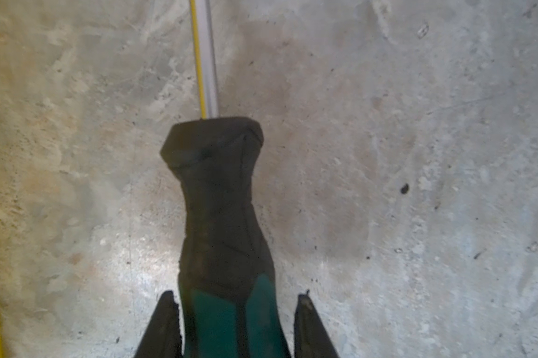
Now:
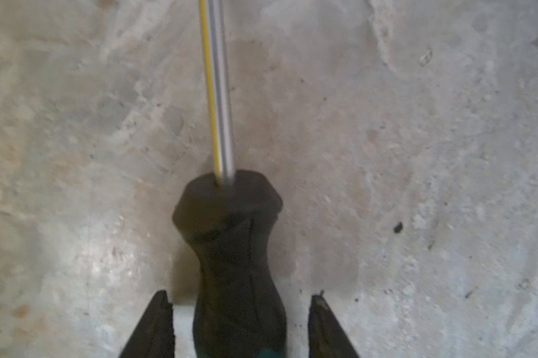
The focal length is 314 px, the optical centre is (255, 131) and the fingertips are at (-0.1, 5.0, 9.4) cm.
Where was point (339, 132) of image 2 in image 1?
[346, 99]
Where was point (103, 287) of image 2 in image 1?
[142, 238]
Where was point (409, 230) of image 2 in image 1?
[415, 191]
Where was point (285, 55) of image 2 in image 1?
[295, 32]
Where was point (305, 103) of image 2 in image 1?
[314, 74]
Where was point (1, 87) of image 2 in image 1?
[63, 65]
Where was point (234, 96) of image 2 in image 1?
[252, 68]
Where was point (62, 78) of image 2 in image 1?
[110, 57]
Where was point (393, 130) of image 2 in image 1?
[395, 98]
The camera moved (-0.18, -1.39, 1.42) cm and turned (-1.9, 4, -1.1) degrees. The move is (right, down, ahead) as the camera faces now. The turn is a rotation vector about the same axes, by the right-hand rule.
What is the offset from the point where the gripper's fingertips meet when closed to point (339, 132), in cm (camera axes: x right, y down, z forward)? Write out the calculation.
Match in image 1: (346, 99)
Lens distortion: small
Corrected for the turn = (346, 99) rotated by (1.9, -4, 1.1) degrees = (324, 91)
Shift in y = 91 - 132 = -41 px
Pixels from centre = 91 - 131 = -40 px
Depth = (focal length * move down - pixels from centre * move ahead) / shift = (314 * (-1.39) - (-40) * 1.42) / (-41) = (-436.46 - (-56.8)) / (-41) = -379.66 / (-41) = 9.3 cm
Right of the camera = (x - centre x) * depth / focal length = (339 - 255) * 9.3 / 314 = 2.5 cm
Down from the camera = (y - centre y) * depth / focal length = (132 - 131) * 9.3 / 314 = 0.0 cm
Offset = (right, down, depth) - fingertips = (2.5, 0.0, 9.3) - (-0.1, 5.0, 9.4) = (2.6, -5.0, -0.1) cm
Is that point where the fingertips would close? no
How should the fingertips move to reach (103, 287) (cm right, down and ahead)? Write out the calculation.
Match in image 1: (142, 238)
Lens distortion: small
Corrected for the turn = (142, 238) rotated by (1.9, -4, 1.1) degrees = (116, 227)
Shift in y = 227 - 287 = -60 px
Pixels from centre = 227 - 131 = 96 px
Depth = (focal length * move down - pixels from centre * move ahead) / shift = (314 * (-1.39) - 96 * 1.42) / (-60) = (-436.46 - 136.32) / (-60) = -572.78 / (-60) = 9.5 cm
Right of the camera ~ -4.6 cm
Down from the camera ~ 4.4 cm
Offset = (right, down, depth) - fingertips = (-4.6, 4.4, 9.5) - (-0.1, 5.0, 9.4) = (-4.5, -0.6, 0.1) cm
Is that point where the fingertips would close? maybe
